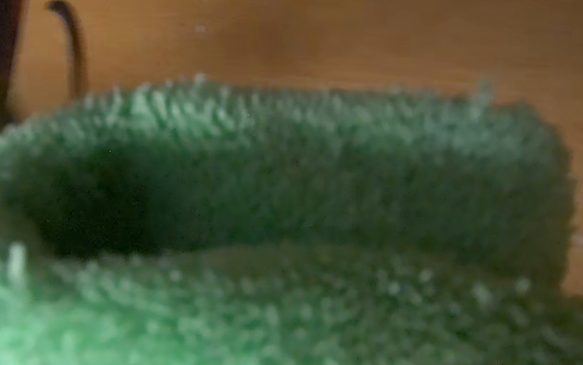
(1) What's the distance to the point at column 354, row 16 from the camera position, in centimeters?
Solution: approx. 32.5cm
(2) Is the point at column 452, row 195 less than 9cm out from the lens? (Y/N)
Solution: Y
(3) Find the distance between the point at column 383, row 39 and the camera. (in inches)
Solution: approx. 12.2in
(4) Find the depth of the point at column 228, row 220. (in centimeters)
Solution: approx. 5.8cm
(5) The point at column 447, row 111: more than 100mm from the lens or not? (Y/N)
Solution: N
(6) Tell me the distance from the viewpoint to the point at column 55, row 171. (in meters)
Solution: approx. 0.056m
